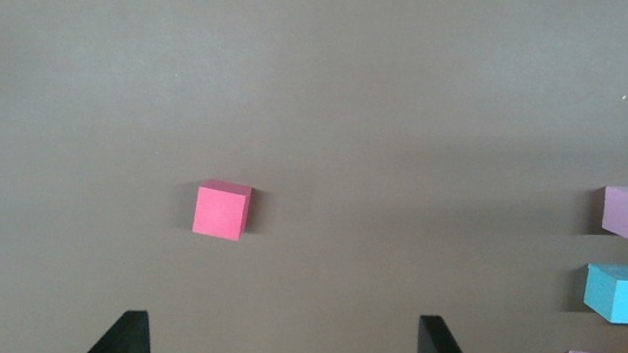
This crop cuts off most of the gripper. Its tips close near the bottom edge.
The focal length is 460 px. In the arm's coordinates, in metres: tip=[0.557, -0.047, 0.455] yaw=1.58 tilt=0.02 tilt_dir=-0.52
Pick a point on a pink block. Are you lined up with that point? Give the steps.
Pink block: pixel (221, 209)
Going straight down, the gripper lands at: (309, 176)
Offset right in the picture ≈ -0.110 m
Offset up in the picture ≈ -0.032 m
Picture right, in the arm's axes = (cos(yaw), sin(yaw)) = (cos(1.58), sin(1.58)) = (-0.009, 1.000)
Picture up, in the arm's axes = (-sin(yaw), cos(yaw)) = (-1.000, -0.009)
Move = offset right × picture right + offset up × picture up = -0.110 × (-0.009, 1.000) + (-0.032) × (-1.000, -0.009) = (0.033, -0.110) m
Goal = tip + move = (0.557, -0.047) + (0.033, -0.110) = (0.590, -0.157) m
Length of the move = √(0.033² + (-0.110)²) = 0.115 m
Lined up (within 0.02 m)? 0.115 ≥ 0.02, so no
